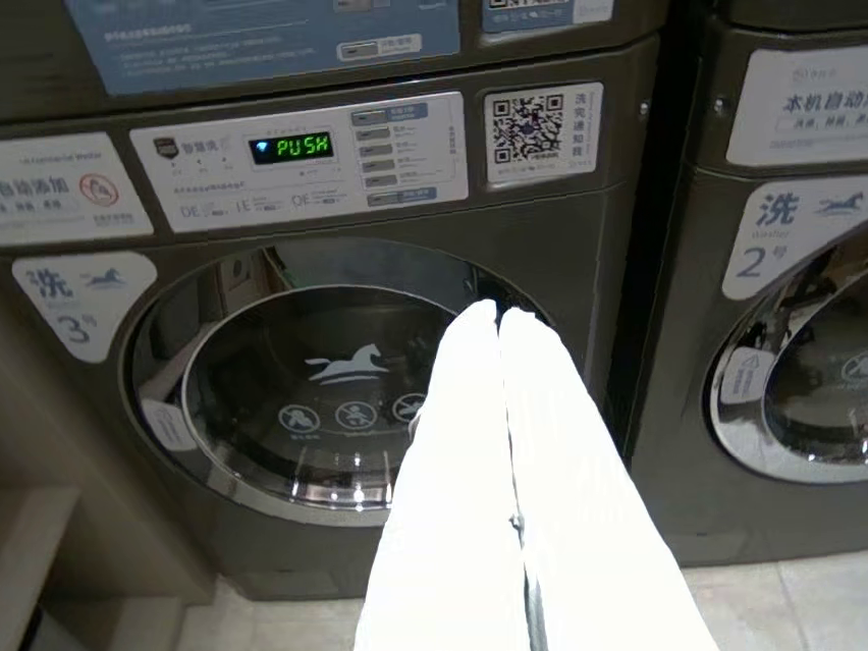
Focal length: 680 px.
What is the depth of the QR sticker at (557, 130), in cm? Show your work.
Actual size ≈ 10.0 cm
Endpoints: (487, 139), (600, 126)
Size in the image = sqrt((600 - 487)^2 + (139 - 126)^2) = 114 px
Depth = focal length * actual size / size in the image = 680 * 10.0 / 114 = 59.6 cm
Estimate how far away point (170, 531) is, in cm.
110.6
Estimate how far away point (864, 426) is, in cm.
95.1
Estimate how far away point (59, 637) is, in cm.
100.2
